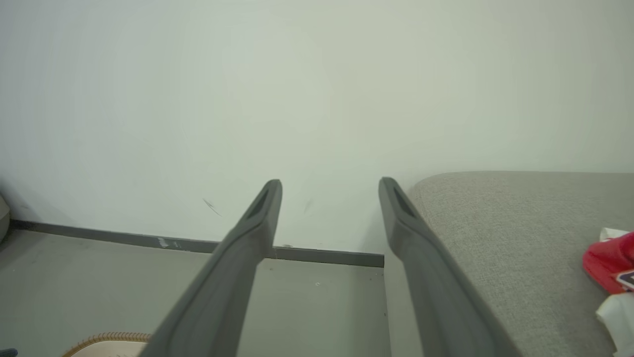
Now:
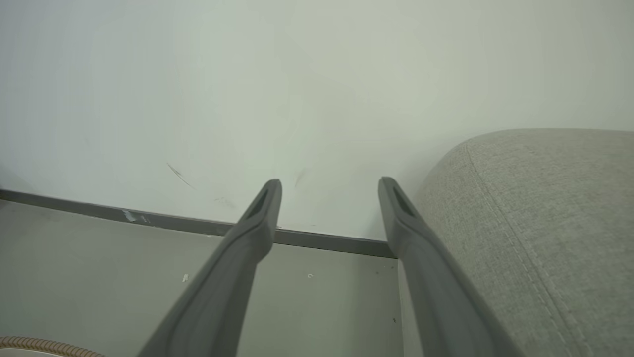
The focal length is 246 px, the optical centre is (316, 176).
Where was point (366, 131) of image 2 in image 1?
[355, 173]
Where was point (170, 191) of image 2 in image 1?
[201, 220]
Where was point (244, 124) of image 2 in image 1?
[267, 169]
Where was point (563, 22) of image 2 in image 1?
[475, 105]
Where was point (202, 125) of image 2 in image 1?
[234, 170]
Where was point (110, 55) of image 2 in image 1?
[167, 122]
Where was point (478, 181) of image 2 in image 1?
[421, 209]
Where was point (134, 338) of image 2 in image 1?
hidden
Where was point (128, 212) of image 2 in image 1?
[162, 239]
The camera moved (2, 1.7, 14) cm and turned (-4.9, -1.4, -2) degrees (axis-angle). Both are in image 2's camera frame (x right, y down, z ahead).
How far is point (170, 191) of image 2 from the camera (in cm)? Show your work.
Same point in image 1: (201, 220)
Lens distortion: small
With the camera's turn undone = (201, 220) rotated by (4.9, 1.4, 2) degrees = (208, 194)
Disparity in x = 208 − 170 = 38 px
Pixels from centre = 208 − 316 = -108 px
Depth = (focal length × move right − pixels from centre × move ahead) / disparity = (246 × 2 − (-108) × 14) / 38 = (492 − (-1512)) / 38 = 2004 / 38 = 52.7 cm
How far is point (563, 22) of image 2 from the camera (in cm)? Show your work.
Same point in image 1: (475, 105)
Lens distortion: too large to triangulate
Estimated depth ≈ 23.0 cm
